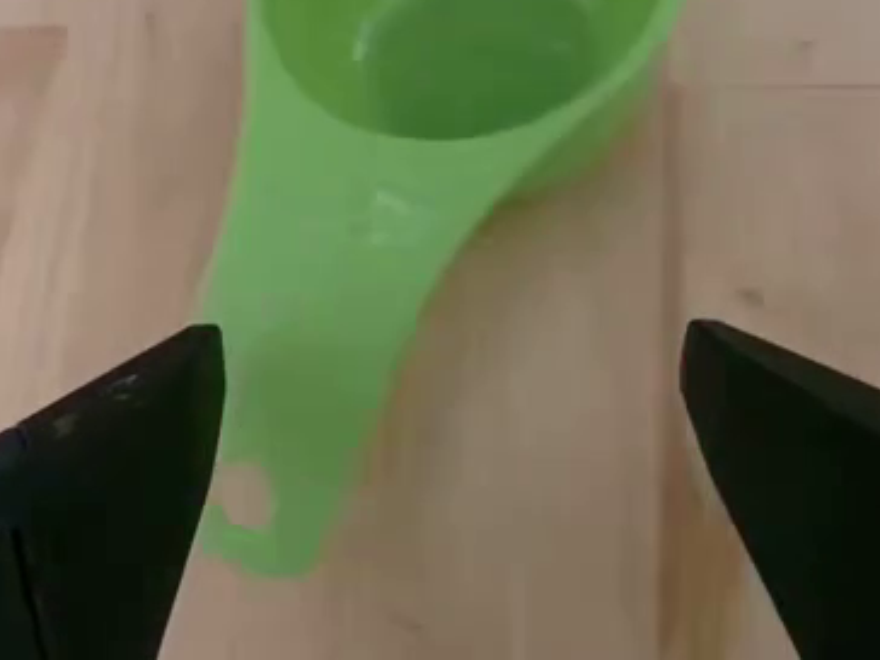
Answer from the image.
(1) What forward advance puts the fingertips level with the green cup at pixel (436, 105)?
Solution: Around 2.5 inches forward.
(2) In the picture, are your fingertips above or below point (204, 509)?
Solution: The fingertips appear above point (204, 509) in the picture.
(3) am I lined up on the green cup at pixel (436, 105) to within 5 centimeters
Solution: yes
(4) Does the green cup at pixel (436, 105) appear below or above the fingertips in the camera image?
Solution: The green cup at pixel (436, 105) appears above the fingertips in the camera image.
